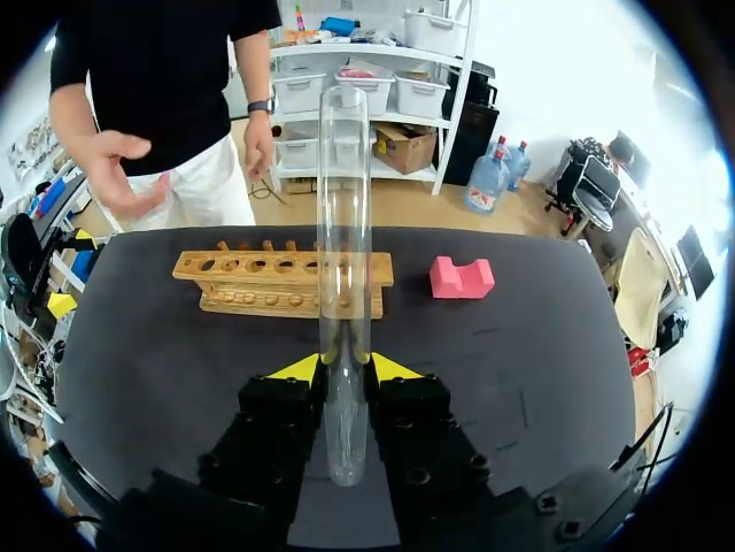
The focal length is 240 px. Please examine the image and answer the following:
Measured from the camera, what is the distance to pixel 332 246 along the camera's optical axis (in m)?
0.097

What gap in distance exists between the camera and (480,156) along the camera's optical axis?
1382 mm

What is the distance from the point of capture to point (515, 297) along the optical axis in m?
0.314

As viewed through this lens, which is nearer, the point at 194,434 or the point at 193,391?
the point at 194,434

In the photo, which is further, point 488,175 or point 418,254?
point 488,175

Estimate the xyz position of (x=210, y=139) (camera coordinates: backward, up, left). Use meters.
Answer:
(-0.470, 0.319, 0.354)

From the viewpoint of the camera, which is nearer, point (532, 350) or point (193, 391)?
point (193, 391)

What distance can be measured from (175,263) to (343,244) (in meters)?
0.369

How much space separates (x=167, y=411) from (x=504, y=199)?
2.274 m

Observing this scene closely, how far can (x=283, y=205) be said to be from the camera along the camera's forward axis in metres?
1.571

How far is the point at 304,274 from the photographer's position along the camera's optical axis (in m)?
0.226

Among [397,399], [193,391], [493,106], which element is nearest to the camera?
[397,399]

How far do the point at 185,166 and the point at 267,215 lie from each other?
107.6cm

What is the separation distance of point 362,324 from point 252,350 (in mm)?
216

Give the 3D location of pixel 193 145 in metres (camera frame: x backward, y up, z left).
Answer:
(-0.439, 0.295, 0.384)

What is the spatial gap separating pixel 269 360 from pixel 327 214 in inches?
8.70

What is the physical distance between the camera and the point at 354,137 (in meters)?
0.091

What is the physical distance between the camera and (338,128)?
91mm

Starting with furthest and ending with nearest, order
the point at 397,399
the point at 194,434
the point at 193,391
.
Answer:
the point at 193,391 > the point at 194,434 > the point at 397,399

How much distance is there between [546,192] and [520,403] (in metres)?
2.659

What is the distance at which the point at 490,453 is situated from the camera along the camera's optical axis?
0.611 feet

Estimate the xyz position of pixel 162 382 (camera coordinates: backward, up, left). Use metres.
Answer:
(-0.217, -0.150, 0.247)

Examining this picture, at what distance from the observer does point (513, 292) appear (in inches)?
12.53
